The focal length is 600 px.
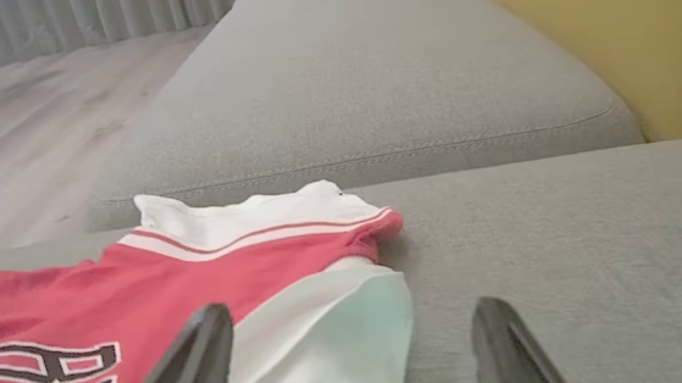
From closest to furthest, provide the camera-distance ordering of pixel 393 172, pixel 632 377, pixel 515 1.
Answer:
pixel 632 377
pixel 393 172
pixel 515 1

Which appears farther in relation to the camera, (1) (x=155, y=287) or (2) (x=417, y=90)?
(2) (x=417, y=90)

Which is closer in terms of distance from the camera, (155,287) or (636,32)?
(155,287)

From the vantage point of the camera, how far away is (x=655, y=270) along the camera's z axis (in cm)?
25.5

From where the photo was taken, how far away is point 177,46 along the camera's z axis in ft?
10.409

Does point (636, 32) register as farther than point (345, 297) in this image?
Yes

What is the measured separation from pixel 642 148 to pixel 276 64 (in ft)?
1.592

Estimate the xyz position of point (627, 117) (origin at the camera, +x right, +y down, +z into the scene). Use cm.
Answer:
(27.0, -6.8, 57.6)

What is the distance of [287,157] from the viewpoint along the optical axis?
570 millimetres

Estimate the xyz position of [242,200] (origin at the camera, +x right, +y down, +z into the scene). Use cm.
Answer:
(-9.3, 1.0, 56.9)

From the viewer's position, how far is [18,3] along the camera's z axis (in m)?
3.643

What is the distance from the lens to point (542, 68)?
637 mm

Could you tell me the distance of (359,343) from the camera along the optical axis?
0.677ft

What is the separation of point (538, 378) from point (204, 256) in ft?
0.845

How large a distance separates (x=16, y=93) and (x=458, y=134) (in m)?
2.855

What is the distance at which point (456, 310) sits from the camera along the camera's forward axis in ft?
0.818

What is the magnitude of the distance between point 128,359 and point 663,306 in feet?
0.716

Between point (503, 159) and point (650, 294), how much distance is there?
0.322 meters

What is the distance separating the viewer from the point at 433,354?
226mm

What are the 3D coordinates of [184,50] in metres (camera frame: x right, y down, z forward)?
(-0.750, -0.669, 3.011)

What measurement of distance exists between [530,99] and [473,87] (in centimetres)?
5.8

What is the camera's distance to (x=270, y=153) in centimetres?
57.7

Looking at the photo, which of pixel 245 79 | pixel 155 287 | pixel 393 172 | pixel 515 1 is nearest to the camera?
pixel 155 287
